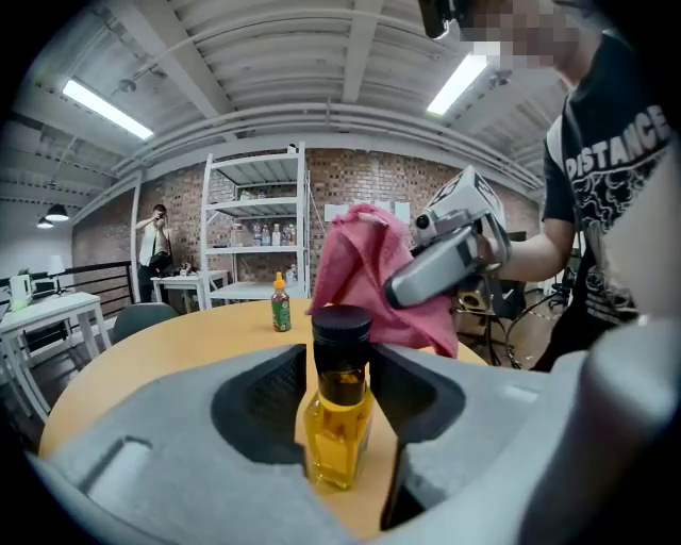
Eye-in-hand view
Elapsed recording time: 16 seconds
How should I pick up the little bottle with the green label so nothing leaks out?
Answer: Keep it upright
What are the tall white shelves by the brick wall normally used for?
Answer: Storing and displaying items
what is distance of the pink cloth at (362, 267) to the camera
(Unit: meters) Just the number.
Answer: 0.12
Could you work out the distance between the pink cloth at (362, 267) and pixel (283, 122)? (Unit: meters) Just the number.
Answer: 2.36
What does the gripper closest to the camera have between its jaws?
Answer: It has a clear bottle of yellowish liquid with a black cap between its jaws.
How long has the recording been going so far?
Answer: The recording has been going for 16 seconds.
